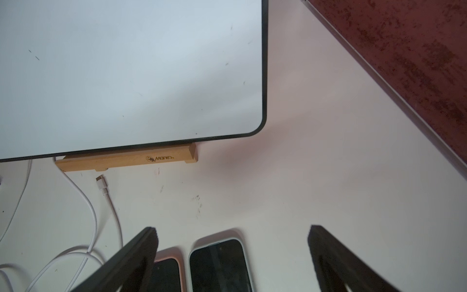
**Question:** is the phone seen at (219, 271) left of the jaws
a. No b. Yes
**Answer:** b. Yes

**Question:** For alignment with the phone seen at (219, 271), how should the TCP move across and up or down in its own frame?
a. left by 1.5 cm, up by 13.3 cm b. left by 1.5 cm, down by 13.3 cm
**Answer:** b. left by 1.5 cm, down by 13.3 cm

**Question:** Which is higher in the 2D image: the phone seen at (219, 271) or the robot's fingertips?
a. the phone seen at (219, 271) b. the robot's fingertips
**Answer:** b. the robot's fingertips

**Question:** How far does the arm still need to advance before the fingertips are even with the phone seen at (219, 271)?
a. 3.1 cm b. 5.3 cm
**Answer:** b. 5.3 cm

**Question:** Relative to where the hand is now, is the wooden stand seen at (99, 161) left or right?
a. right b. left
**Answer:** b. left

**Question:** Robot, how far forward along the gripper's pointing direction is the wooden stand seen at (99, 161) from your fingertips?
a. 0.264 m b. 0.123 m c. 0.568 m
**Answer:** b. 0.123 m

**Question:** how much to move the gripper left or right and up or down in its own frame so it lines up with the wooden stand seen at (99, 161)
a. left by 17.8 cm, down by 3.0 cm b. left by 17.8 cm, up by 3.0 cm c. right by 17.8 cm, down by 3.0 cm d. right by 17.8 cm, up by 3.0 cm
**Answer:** a. left by 17.8 cm, down by 3.0 cm

